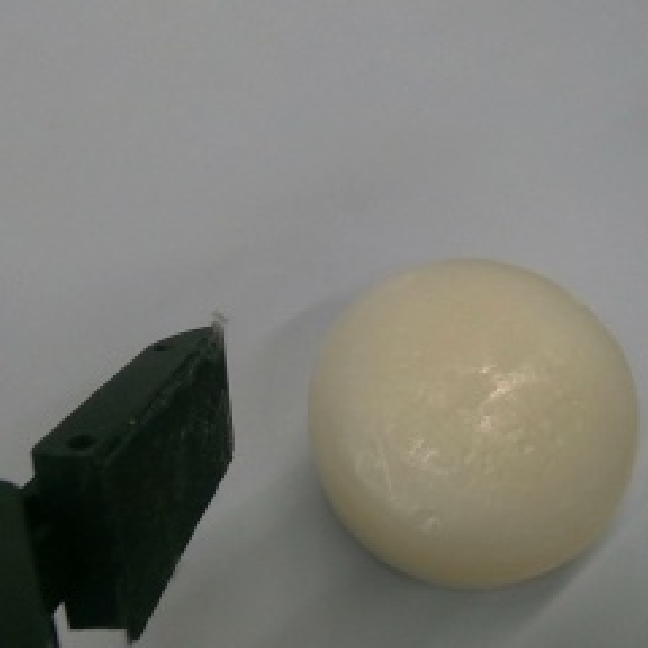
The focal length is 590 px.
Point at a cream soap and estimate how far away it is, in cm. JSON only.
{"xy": [476, 419], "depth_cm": 10.6}
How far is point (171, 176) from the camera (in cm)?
18.1
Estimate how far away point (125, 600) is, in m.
0.07
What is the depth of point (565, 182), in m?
0.19
